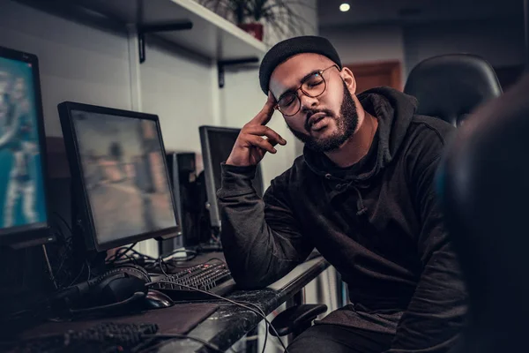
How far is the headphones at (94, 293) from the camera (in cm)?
111.8
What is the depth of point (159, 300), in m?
1.158
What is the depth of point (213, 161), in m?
1.966
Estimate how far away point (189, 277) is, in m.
1.344
